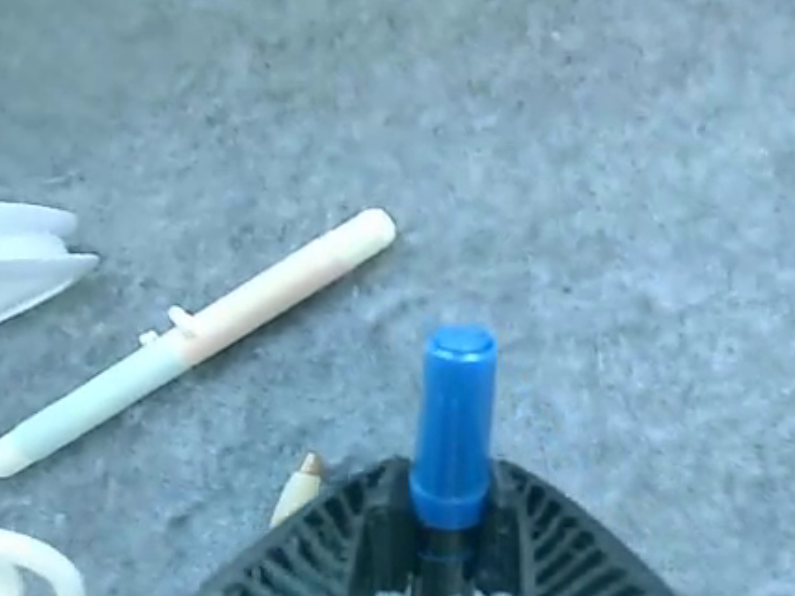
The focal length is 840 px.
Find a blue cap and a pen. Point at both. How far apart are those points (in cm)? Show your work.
Blue cap: at (449, 475), depth ≈ 11.6 cm
Pen: at (196, 336), depth ≈ 24.0 cm
Difference across the image ≈ 8.0 cm
Depth difference = 24.0 - 11.6 = 12.4 cm
Total distance = √(difference across the image² + depth difference²) = √(8.0² + 12.4²) = 14.8 cm
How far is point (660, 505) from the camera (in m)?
0.197
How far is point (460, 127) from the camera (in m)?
0.244
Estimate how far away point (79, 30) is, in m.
0.303
